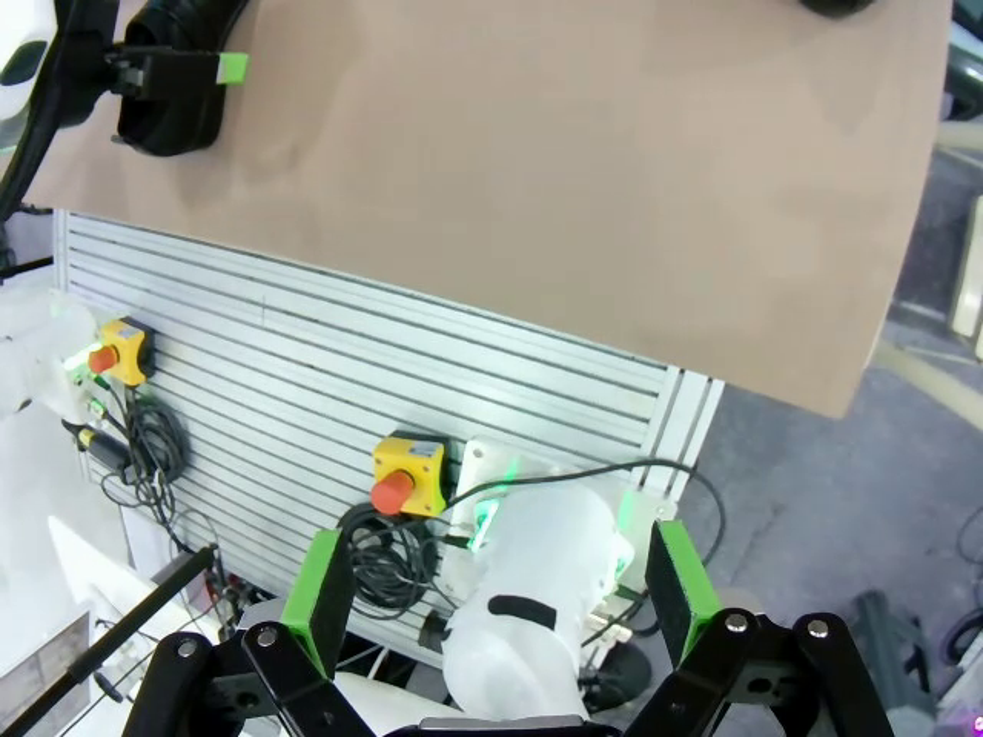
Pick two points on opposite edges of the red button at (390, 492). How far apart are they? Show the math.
Real size ≈ 5.0 cm
Edges: (380, 510), (404, 471)
Size in the image = √((404 - 380)² + (510 - 471)²) = 46 px
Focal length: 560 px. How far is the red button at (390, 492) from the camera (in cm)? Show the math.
Distance from the camera = focal length · real size / size in the image = 560 · 5.0 / 46 = 60.9 cm
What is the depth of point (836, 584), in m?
1.338
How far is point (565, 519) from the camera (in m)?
0.548
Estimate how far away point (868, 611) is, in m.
1.261
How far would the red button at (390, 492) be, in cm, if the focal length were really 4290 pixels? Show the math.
Distance from the camera = focal length · real size / size in the image = 4290 · 5.0 / 46 = 466.3 cm
